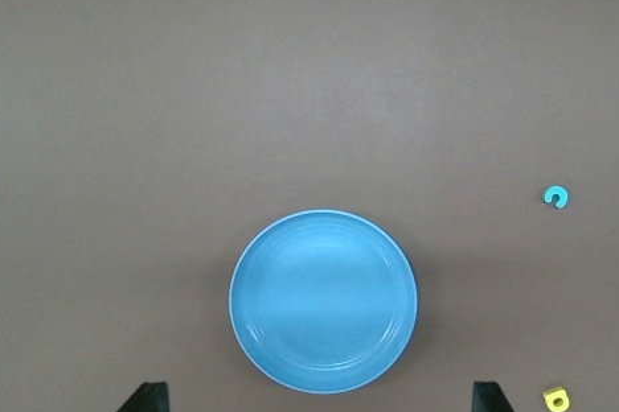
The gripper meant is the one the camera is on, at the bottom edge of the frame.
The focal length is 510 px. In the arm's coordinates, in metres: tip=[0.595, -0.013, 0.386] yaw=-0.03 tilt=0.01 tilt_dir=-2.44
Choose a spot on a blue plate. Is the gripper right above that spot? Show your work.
Blue plate: at (322, 287)
Going straight down, the gripper lands at: (348, 224)
Error right in the picture ≈ -0.030 m
Error up in the picture ≈ -0.069 m
Picture right, in the arm's axes = (cos(yaw), sin(yaw)) = (cos(-0.03), sin(-0.03)) = (1.000, -0.030)
Picture up, in the arm's axes = (-sin(yaw), cos(yaw)) = (0.030, 1.000)
Move = error right × picture right + error up × picture up = -0.030 × (1.000, -0.030) + (-0.069) × (0.030, 1.000) = (-0.032, -0.068) m
Goal = tip + move = (0.595, -0.013) + (-0.032, -0.068) = (0.563, -0.081) m
Length of the move = √((-0.032)² + (-0.068)²) = 0.075 m
Lined up (within 0.02 m)? 0.075 ≥ 0.02, so no
